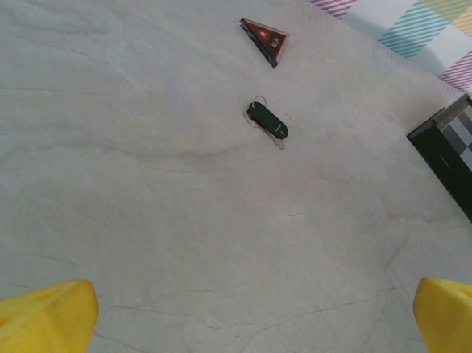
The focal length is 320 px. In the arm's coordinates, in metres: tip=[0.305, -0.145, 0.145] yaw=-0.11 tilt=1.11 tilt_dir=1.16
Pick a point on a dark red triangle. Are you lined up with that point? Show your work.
Dark red triangle: at (265, 38)
Going straight down, the gripper lands at: (145, 337)
Gap right in the picture ≈ 0.078 m
Gap up in the picture ≈ 0.317 m
Picture right, in the arm's axes = (cos(yaw), sin(yaw)) = (cos(-0.11), sin(-0.11)) = (0.994, -0.110)
Picture up, in the arm's axes = (-sin(yaw), cos(yaw)) = (0.110, 0.994)
Move = gap right × picture right + gap up × picture up = 0.078 × (0.994, -0.110) + 0.317 × (0.110, 0.994) = (0.112, 0.307) m
New position = tip + move = (0.305, -0.145) + (0.112, 0.307) = (0.417, 0.162) m
Length of the move = √(0.112² + 0.307²) = 0.327 m
Lined up (within 0.02 m)? 0.327 ≥ 0.02, so no
